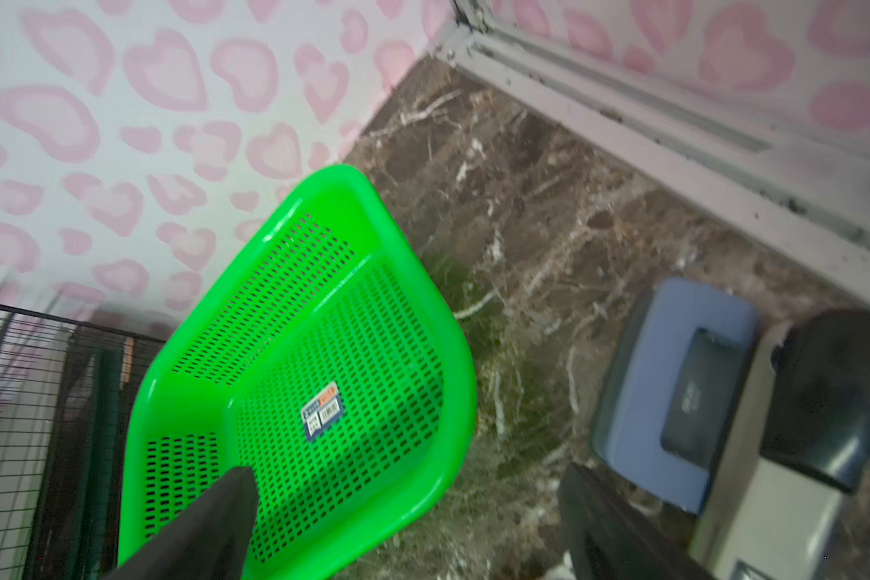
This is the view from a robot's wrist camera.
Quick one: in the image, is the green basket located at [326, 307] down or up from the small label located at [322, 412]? up
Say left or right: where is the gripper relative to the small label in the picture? right
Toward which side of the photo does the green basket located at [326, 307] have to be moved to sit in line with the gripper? right
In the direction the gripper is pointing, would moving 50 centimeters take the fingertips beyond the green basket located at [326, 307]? Yes.
